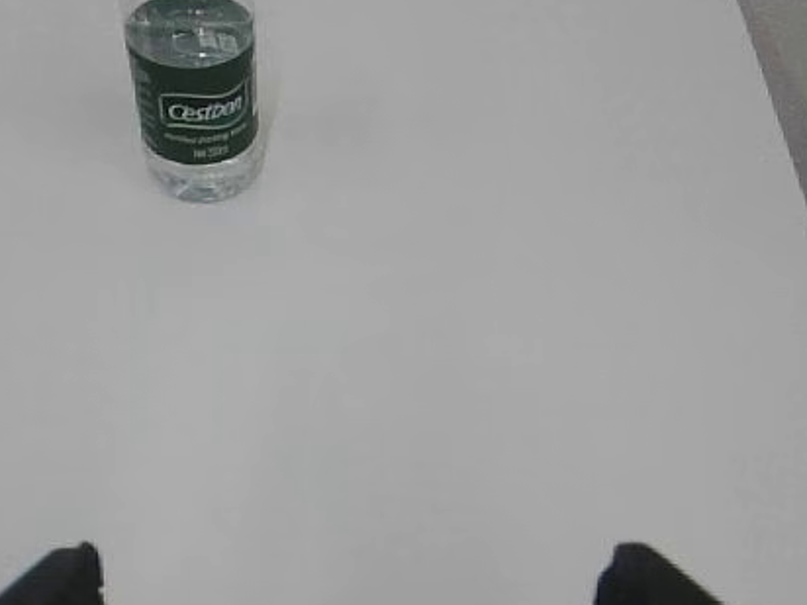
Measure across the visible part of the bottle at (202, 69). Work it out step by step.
True span: about 5.4 cm
Opposite edges: (133, 74), (254, 67)
Apparent span = sqrt((254 - 133)^2 + (74 - 67)^2) = 121 px
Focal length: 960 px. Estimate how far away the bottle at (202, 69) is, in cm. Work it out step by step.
Distance from the camera = focal length * true span / apparent span = 960 * 5.4 / 121 = 42.8 cm
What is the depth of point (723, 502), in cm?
38.7
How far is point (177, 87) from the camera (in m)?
0.426
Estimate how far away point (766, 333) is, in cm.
44.3
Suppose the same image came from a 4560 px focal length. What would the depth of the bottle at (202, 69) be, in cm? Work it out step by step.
Distance from the camera = focal length * true span / apparent span = 4560 * 5.4 / 121 = 203.5 cm
